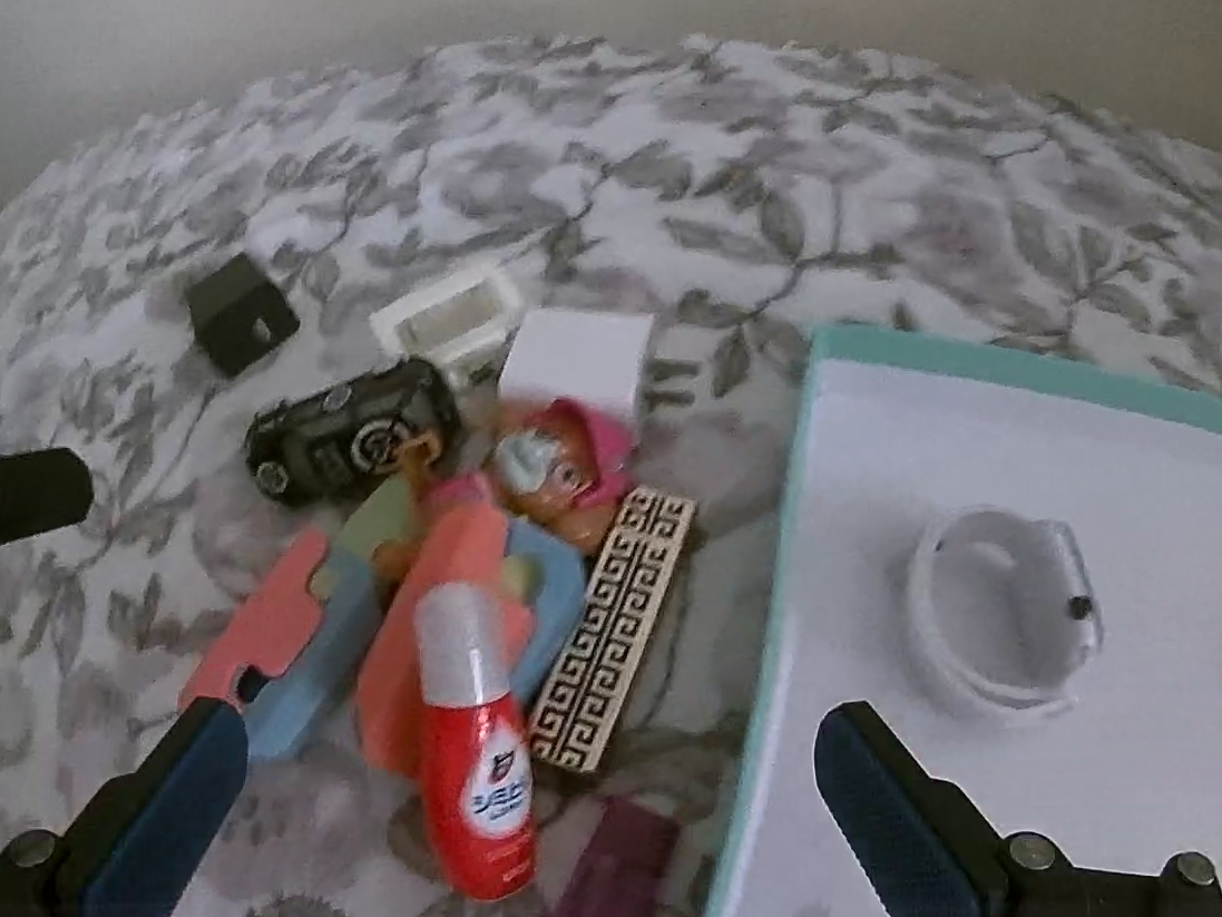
Question: camera to the white cap distance pls
Answer: Estimated at 138 mm.

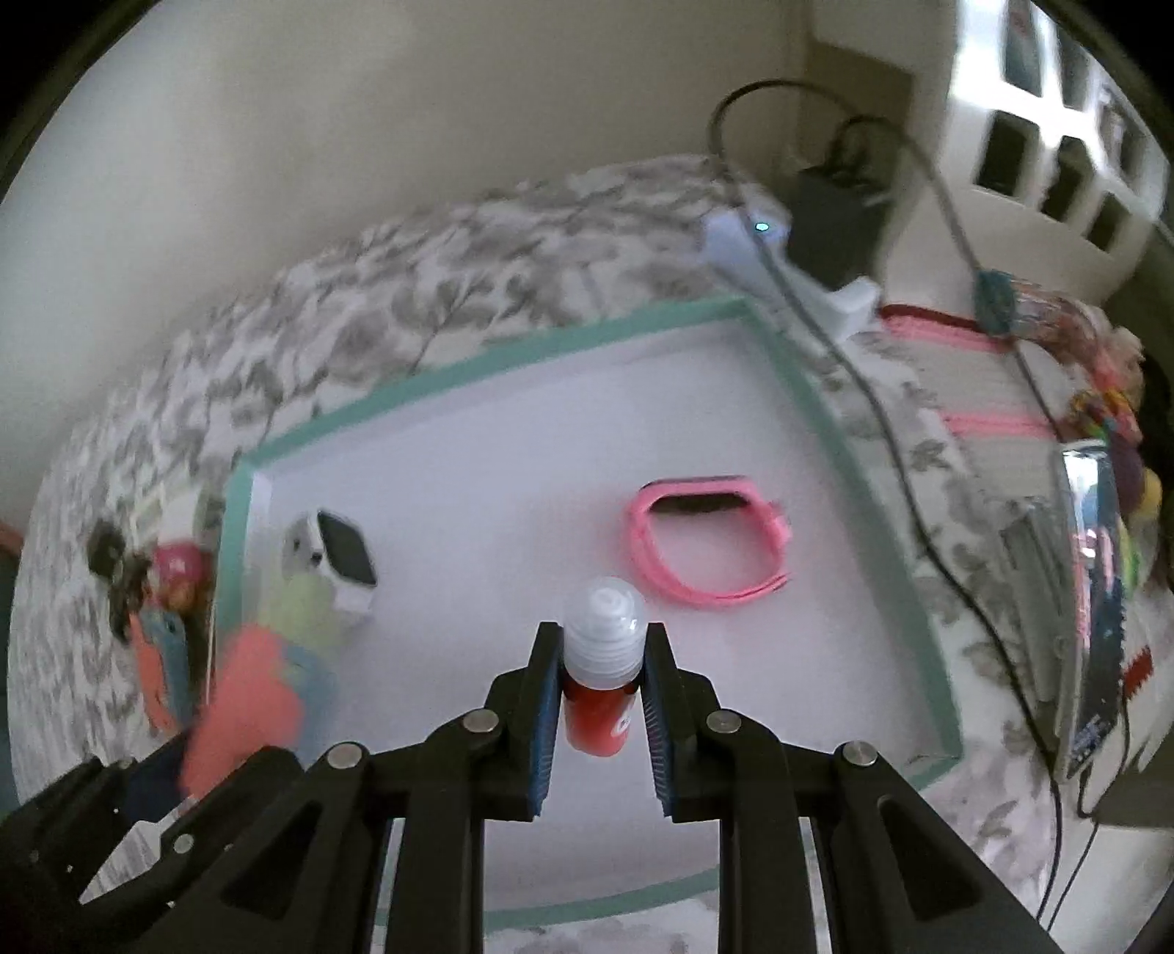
Question: camera to the tray distance pls
Answer: Estimated at 204 mm.

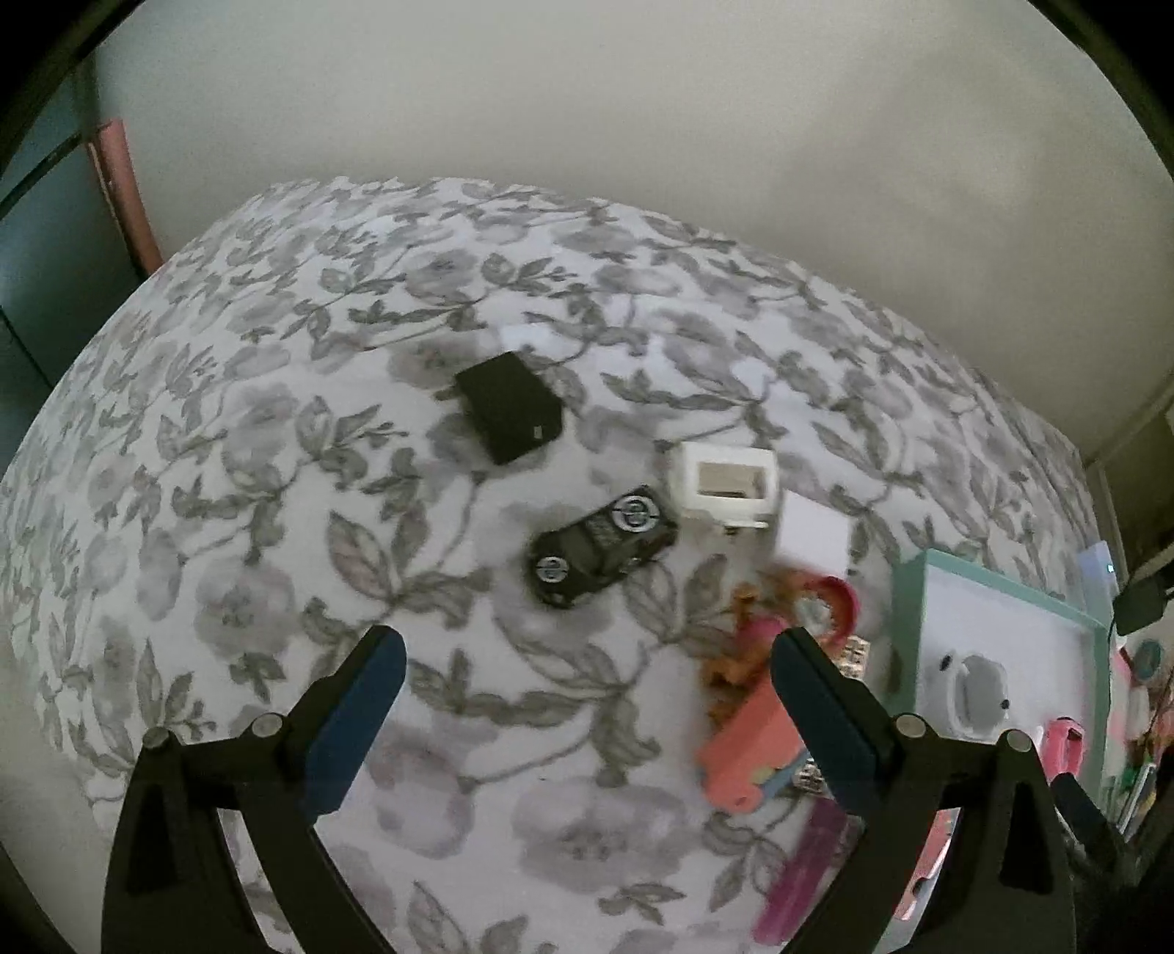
Question: camera to the black box at (511, 409) distance pls
Answer: Estimated at 214 mm.

